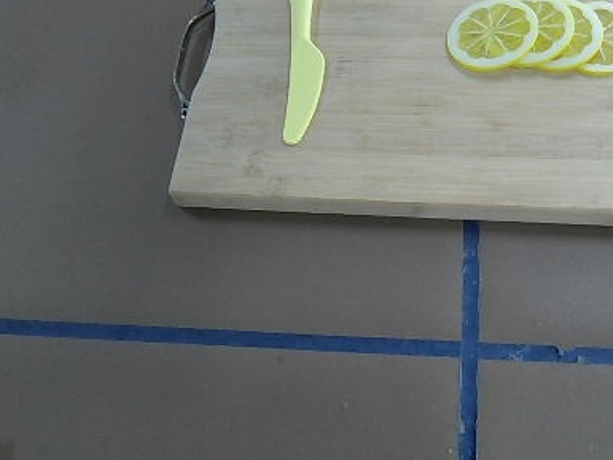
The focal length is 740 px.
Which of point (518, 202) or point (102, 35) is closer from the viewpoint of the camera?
point (518, 202)

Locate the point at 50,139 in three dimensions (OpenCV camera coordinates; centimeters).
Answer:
(-17.2, -6.1, 52.8)

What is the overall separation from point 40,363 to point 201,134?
170 mm

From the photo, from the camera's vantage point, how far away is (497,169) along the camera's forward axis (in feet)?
1.444

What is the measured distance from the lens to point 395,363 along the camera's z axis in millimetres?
410

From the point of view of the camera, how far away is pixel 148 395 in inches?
16.74

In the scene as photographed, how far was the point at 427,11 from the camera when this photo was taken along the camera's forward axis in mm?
508

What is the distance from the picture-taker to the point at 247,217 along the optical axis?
0.473 metres

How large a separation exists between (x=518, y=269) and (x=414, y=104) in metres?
0.127

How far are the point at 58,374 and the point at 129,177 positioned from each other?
0.447ft

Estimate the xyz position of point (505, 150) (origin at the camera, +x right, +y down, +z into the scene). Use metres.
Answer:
(0.122, -0.049, 0.445)

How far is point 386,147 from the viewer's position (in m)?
0.460

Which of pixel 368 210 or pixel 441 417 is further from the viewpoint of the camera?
pixel 368 210

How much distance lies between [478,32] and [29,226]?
0.316m

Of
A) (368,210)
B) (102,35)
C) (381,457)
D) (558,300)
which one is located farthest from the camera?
(102,35)

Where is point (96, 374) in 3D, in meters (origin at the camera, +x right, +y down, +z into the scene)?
(-0.121, 0.084, 0.437)

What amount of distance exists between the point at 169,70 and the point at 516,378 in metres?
0.321

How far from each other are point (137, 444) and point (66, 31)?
12.63 inches

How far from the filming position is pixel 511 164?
1.444 ft

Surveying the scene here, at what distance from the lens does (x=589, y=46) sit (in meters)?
0.462

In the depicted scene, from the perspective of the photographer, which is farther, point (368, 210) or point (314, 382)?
point (368, 210)

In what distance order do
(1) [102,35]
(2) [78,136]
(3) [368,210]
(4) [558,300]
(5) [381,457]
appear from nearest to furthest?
(5) [381,457] < (4) [558,300] < (3) [368,210] < (2) [78,136] < (1) [102,35]

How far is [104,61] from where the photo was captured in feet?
1.820
